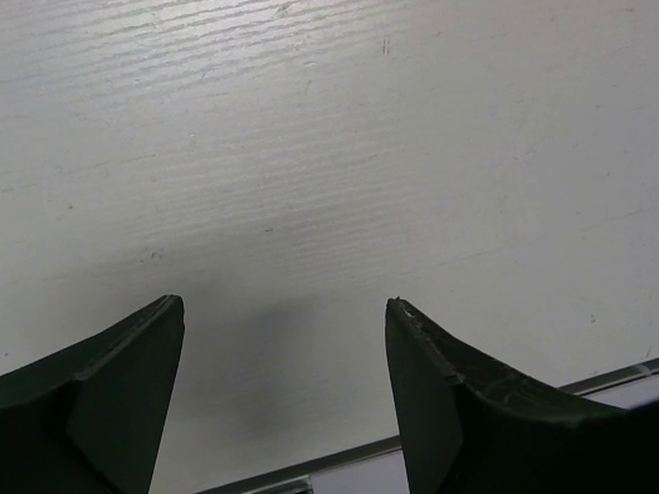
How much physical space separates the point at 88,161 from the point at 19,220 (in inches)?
1.61

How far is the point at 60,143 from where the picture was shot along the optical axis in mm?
207

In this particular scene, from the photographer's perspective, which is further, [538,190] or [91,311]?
[538,190]

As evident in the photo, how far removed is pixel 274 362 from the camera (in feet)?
0.825

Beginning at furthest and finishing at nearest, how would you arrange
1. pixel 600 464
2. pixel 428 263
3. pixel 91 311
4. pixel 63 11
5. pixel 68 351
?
pixel 428 263, pixel 91 311, pixel 63 11, pixel 68 351, pixel 600 464

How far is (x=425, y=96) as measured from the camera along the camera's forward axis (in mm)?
235

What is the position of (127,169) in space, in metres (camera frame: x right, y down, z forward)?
(-0.090, -0.035, 0.215)

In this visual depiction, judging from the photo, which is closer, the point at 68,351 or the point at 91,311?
the point at 68,351

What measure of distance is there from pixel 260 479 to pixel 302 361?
0.073m

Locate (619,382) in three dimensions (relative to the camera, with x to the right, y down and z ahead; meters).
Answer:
(0.171, 0.080, 0.298)

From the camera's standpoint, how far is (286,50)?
0.217m

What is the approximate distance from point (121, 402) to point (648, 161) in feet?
0.925

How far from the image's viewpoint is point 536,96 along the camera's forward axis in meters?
0.247

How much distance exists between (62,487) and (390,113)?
201 mm

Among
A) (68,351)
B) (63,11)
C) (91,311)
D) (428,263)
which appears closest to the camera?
(68,351)

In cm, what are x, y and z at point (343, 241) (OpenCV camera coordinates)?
(0.7, -0.2, 24.4)

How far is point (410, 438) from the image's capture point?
4.60 inches

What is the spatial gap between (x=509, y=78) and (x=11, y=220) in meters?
0.240

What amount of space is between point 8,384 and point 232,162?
158 millimetres

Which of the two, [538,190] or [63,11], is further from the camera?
[538,190]

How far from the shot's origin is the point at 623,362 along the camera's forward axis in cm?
29.8

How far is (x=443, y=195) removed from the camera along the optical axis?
24.9 cm

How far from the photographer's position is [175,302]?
0.460 feet
